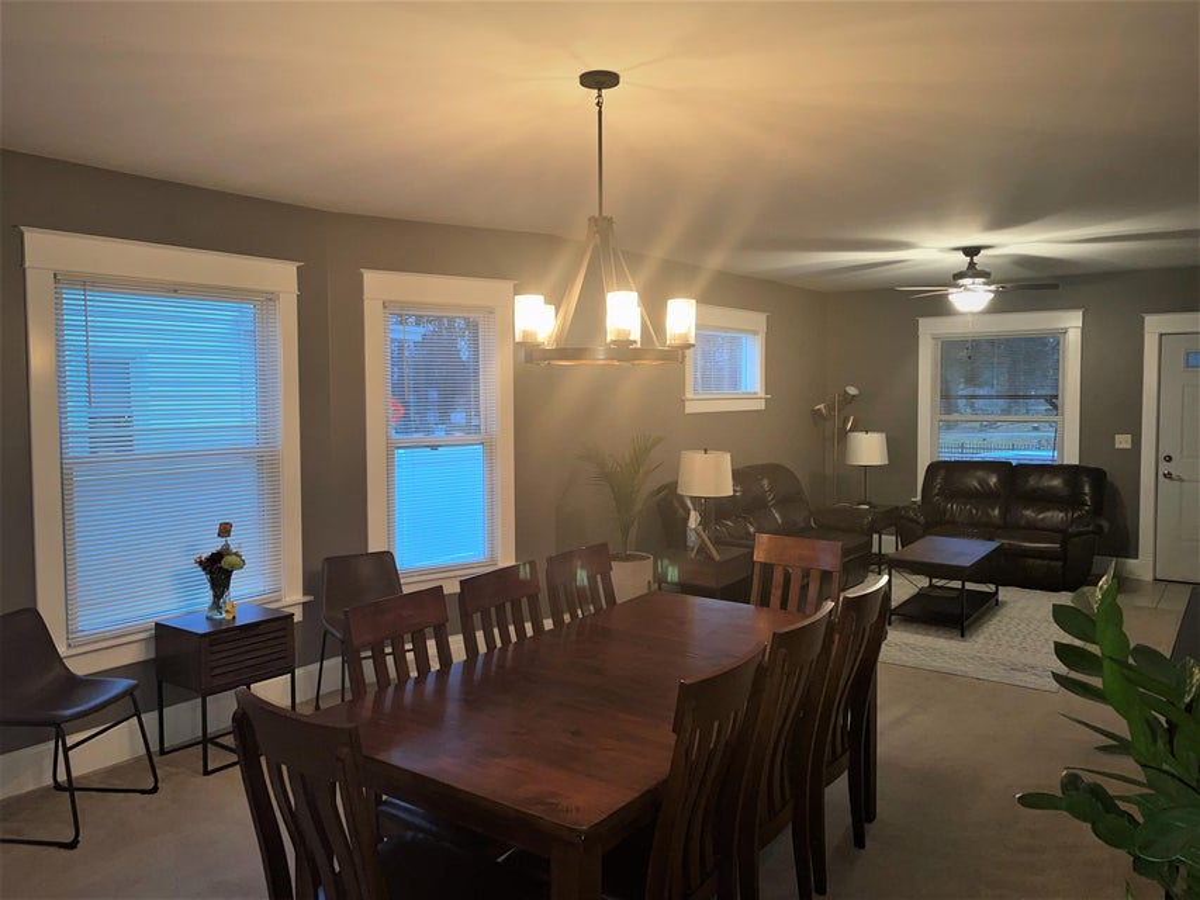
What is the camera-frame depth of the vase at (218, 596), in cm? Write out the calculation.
Edge pixels: (220, 568), (216, 618)
Physical size across the view ≈ 22.6 cm
Size in pixels = √((220 - 216)² + (618 - 568)²) = 50 px
Focal length ≈ 900 px
Distance from the camera = focal length × physical size / size in pixels = 900 × 22.6 / 50 = 406.8 cm
